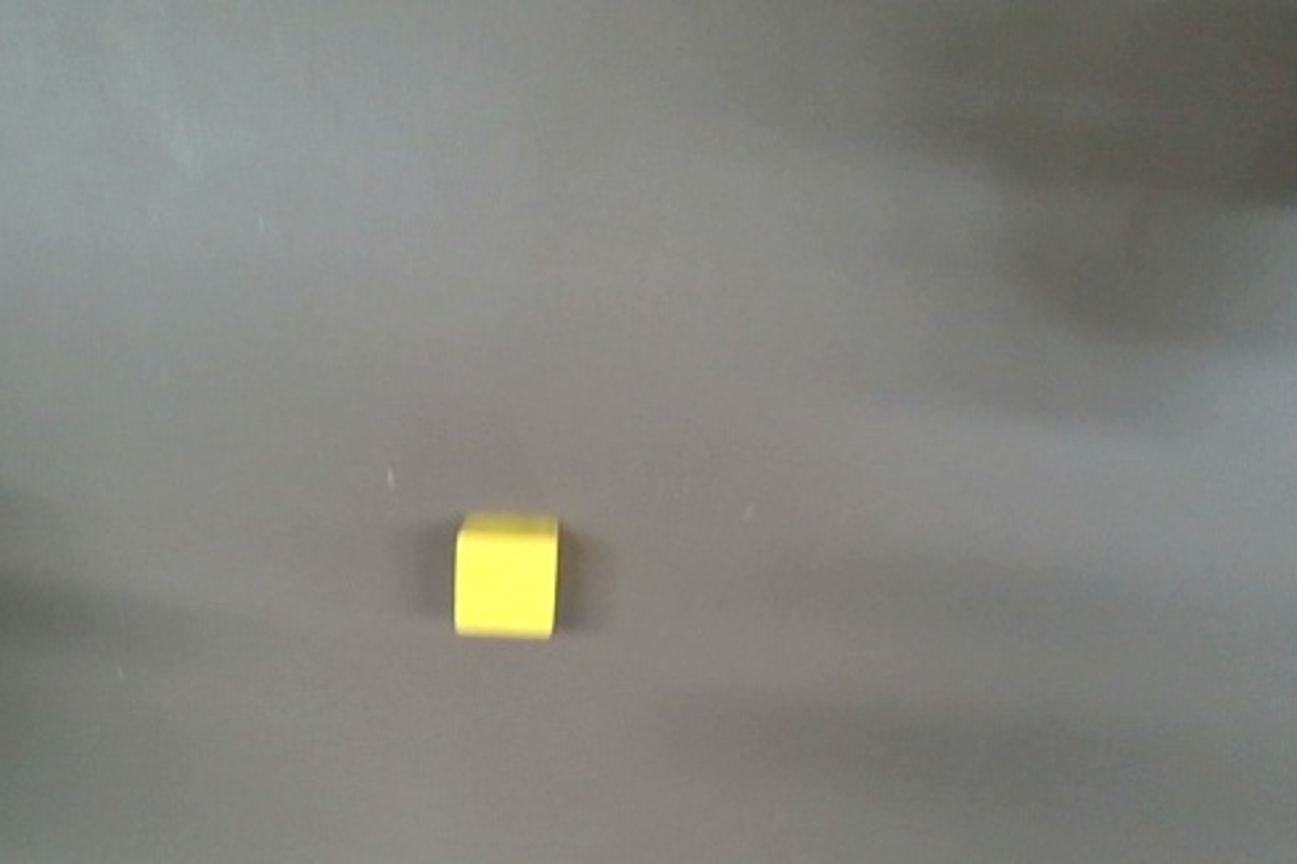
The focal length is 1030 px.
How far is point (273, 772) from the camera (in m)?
0.591
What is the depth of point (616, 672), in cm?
56.9
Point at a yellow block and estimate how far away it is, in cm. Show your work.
Position in the image: (508, 577)
Opposite edges: (456, 573), (559, 579)
Size in pixels = sqrt((559 - 456)^2 + (579 - 573)^2) = 103 px
Physical size ≈ 5.1 cm
Distance from the camera = focal length * physical size / size in pixels = 1030 * 5.1 / 103 = 51.0 cm
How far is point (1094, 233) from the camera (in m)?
0.504
